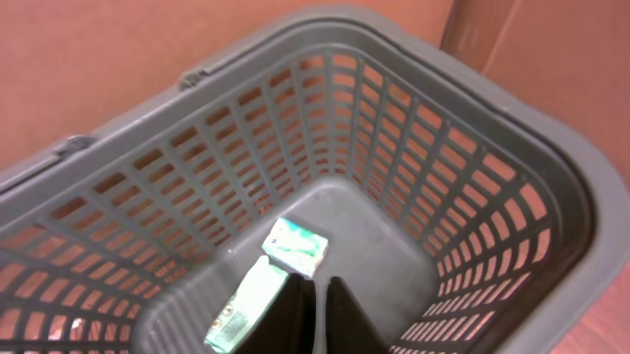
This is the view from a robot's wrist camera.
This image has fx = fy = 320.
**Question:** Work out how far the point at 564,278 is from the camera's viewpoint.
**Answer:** 16.4 cm

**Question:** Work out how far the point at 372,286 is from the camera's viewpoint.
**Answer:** 40.7 cm

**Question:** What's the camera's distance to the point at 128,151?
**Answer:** 25.8 cm

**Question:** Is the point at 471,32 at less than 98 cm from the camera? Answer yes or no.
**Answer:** Yes

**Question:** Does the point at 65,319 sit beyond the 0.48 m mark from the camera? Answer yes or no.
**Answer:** No

